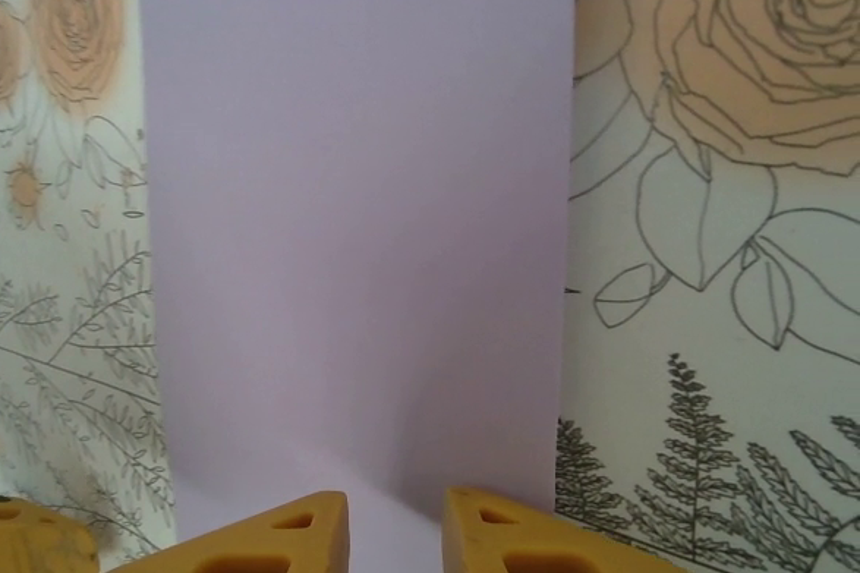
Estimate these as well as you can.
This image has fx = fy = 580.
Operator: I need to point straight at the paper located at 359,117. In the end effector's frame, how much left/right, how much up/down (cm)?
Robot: 0.6 left; 5.8 up
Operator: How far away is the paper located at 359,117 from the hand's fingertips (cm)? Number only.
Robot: 6.6
